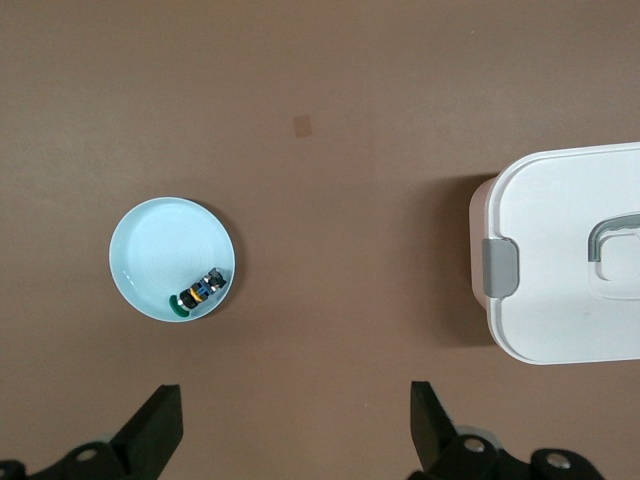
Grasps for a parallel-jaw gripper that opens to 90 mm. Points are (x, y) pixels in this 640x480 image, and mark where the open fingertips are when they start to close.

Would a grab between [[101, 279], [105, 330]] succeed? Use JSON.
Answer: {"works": false, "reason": "misses"}

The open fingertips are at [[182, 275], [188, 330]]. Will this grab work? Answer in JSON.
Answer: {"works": true}

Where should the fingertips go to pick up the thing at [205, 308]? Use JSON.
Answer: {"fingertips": [[184, 281], [203, 321]]}

